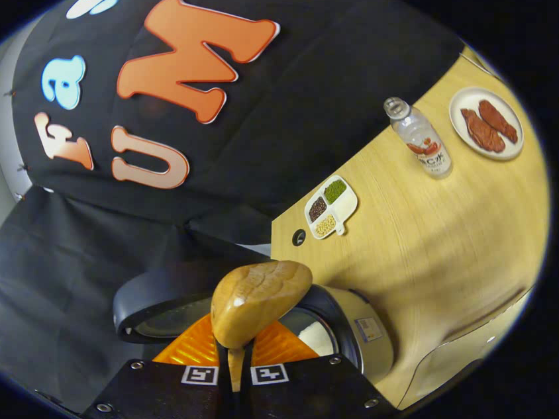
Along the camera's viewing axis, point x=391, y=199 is 43.0 cm out.
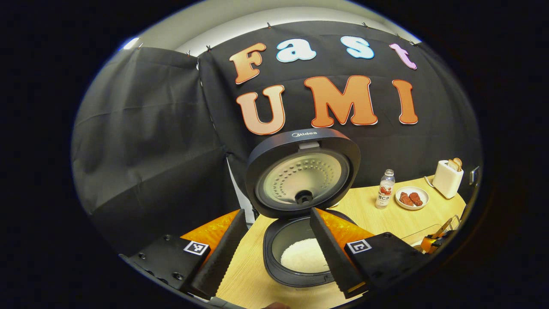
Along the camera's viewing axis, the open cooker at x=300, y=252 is 28.6 cm out.
